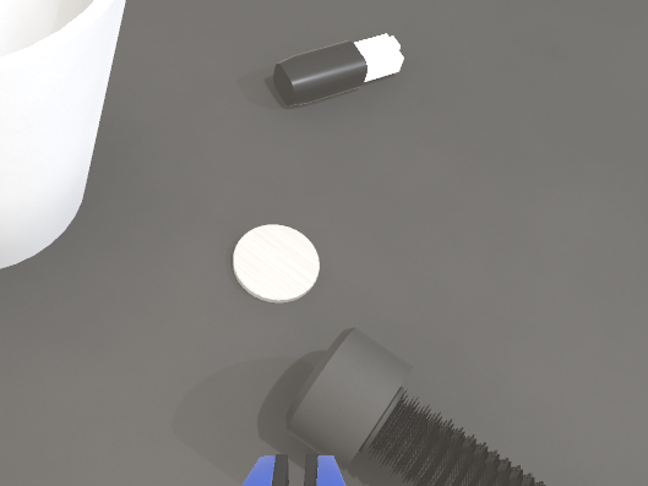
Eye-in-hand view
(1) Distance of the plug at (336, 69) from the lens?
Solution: 286 mm
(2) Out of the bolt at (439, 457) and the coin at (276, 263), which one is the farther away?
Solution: the coin
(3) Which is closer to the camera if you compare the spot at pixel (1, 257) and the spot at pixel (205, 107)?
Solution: the spot at pixel (1, 257)
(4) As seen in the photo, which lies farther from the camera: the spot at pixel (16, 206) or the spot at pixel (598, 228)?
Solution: the spot at pixel (598, 228)
